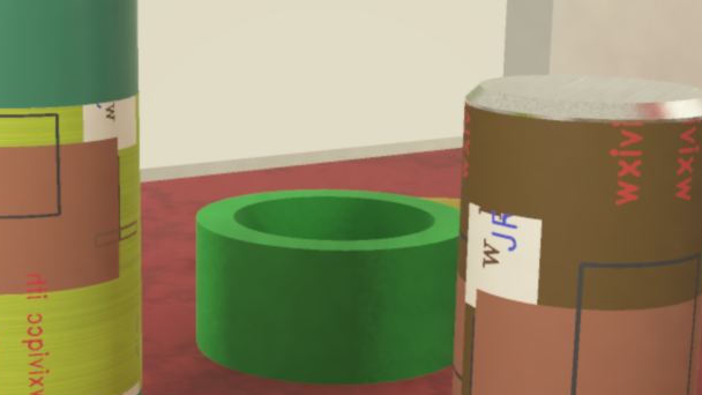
Is point (320, 246) nearer to the point the photo was taken from than the can near (582, 271)? (Y/N) -> N
Which lies at the greater depth: point (15, 335) or point (304, 231)? -> point (304, 231)
How far back from point (544, 375) is point (216, 353) along the optical axis? -> 10.1 centimetres
